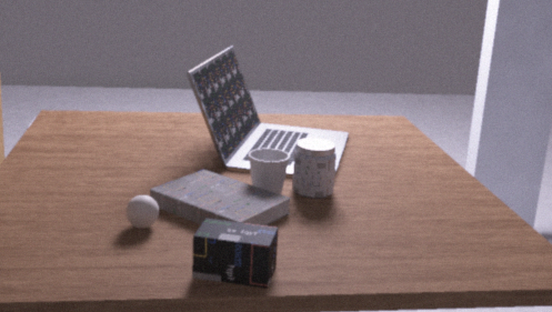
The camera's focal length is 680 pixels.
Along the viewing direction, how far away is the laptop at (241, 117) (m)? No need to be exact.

The depth of the laptop at (241, 117) is 1.7 m.

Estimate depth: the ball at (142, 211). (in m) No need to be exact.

The scene depth at the ball at (142, 211) is 1.1 m.

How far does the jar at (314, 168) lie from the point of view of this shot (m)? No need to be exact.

The scene depth at the jar at (314, 168) is 1.3 m.

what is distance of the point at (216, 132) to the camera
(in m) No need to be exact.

The point at (216, 132) appears at a camera distance of 1.5 m.

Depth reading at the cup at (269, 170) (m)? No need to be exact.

The cup at (269, 170) has a depth from the camera of 1.3 m.

